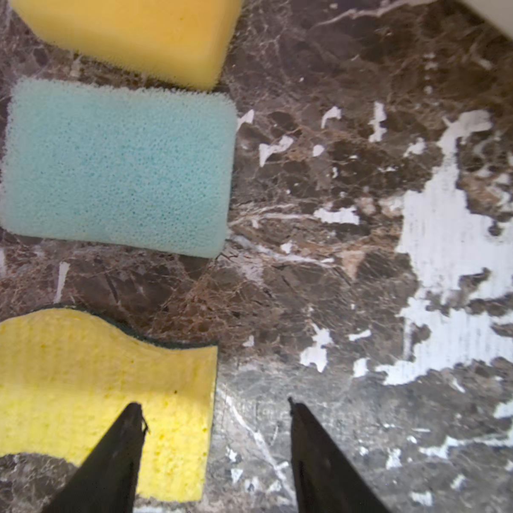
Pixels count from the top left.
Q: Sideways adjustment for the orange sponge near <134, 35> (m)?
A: For the orange sponge near <134, 35>: 0.038 m to the left.
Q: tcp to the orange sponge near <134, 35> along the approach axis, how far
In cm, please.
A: 10.3 cm more.
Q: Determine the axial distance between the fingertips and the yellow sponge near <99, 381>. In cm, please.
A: Approx. 3.6 cm.
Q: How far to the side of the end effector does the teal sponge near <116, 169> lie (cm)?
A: 4.7 cm to the left to line up with the teal sponge near <116, 169>.
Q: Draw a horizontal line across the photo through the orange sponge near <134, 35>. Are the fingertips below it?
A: Yes.
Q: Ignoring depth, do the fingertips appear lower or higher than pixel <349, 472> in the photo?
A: In the photo, the fingertips appear higher than pixel <349, 472>.
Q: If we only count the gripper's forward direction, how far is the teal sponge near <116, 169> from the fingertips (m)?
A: It's 0.076 m.
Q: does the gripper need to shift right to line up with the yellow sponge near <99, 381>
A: No
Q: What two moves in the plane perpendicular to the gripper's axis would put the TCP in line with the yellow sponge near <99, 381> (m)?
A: The in-plane displacement from the gripper axis to the yellow sponge near <99, 381> amounts to 0.056 m to the left and 0.025 m down.
